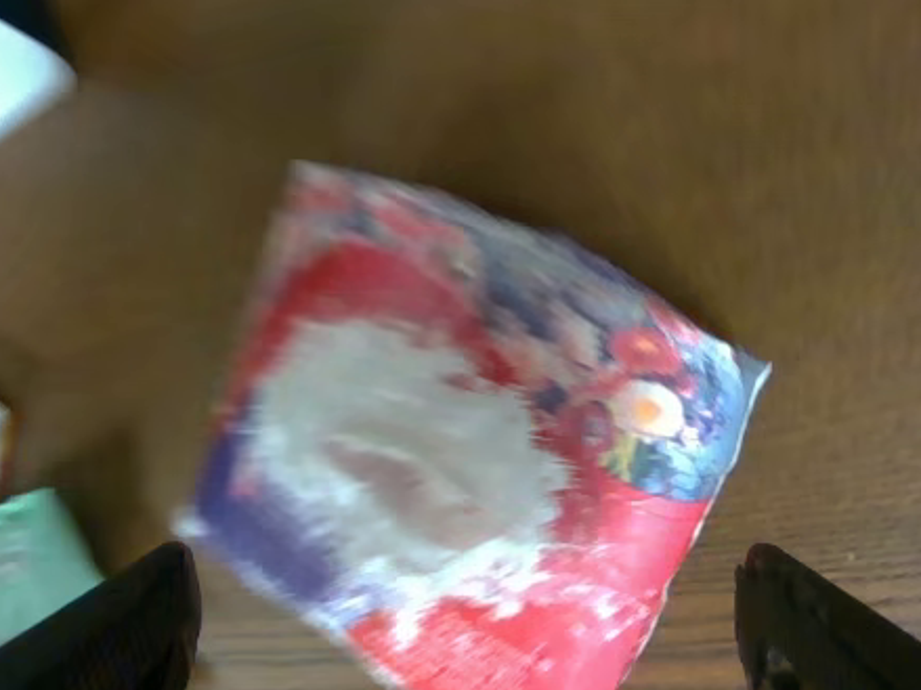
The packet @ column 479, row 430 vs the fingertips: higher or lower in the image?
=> Higher.
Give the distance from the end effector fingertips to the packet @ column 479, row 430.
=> 0.064 meters.
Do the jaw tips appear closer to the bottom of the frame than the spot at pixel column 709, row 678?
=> No.
